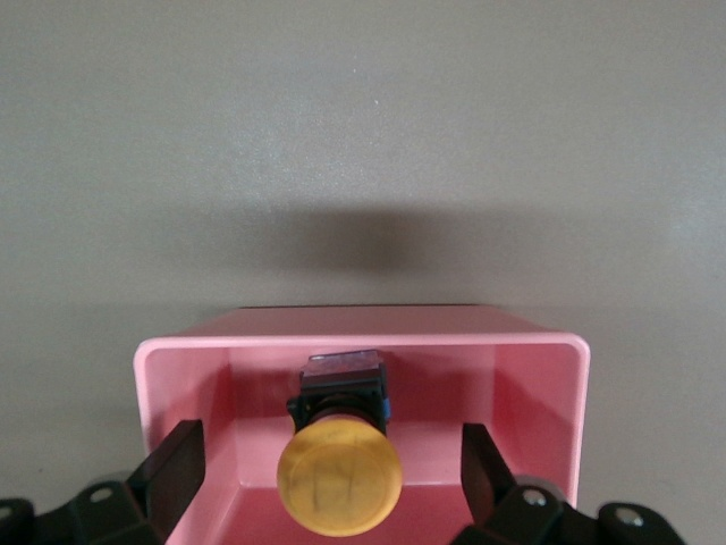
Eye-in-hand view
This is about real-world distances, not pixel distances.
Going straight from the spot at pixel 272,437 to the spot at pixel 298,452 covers 9 centimeters.
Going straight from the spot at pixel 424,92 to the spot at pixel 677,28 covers 11 centimeters.
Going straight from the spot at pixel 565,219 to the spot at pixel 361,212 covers 9 centimeters.
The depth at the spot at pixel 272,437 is 21 centimeters.
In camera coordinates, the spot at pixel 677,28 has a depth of 19 centimeters.
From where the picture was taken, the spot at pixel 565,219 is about 20 centimeters away.
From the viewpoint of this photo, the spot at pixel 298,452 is 13 centimeters away.
